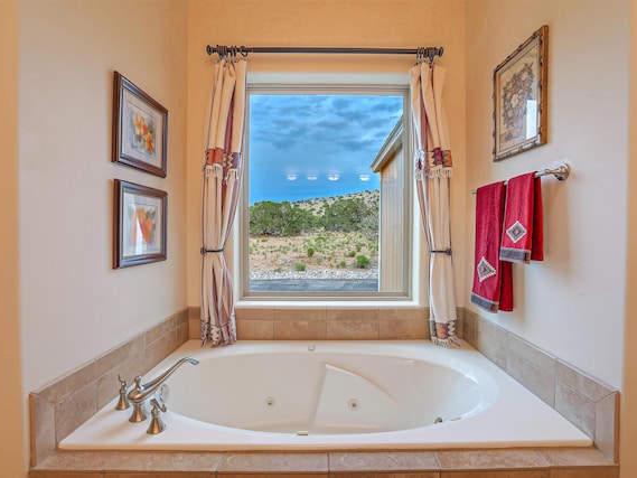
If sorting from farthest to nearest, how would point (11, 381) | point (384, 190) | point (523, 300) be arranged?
point (384, 190) → point (523, 300) → point (11, 381)

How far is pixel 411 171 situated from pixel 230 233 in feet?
4.27

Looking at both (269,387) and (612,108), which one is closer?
(612,108)

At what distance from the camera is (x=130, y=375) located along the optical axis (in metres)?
1.49

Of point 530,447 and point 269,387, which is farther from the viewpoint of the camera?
point 269,387

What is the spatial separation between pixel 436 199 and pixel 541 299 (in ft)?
2.66

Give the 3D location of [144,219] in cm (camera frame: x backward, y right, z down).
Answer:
(-160, -84, -9)

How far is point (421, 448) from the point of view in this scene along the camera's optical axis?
1.08 m

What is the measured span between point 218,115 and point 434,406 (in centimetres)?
205

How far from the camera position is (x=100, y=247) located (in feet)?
4.30

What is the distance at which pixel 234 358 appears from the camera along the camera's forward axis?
1.91 metres

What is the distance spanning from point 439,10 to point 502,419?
7.50 feet

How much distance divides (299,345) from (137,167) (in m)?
1.31

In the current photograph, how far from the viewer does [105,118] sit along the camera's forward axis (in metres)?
1.35

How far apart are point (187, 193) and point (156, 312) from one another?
780 mm

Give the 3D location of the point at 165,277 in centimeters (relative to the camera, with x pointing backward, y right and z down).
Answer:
(-183, -85, 21)

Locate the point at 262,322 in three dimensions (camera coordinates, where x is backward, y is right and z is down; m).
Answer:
(-2.11, -0.36, 0.54)

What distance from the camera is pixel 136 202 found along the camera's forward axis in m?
1.53

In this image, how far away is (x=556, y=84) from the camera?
126 cm

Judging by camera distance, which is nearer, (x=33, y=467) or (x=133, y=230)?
(x=33, y=467)

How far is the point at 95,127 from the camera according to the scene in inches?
50.9

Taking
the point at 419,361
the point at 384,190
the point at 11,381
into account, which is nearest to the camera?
the point at 11,381

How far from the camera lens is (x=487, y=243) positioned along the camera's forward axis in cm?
164
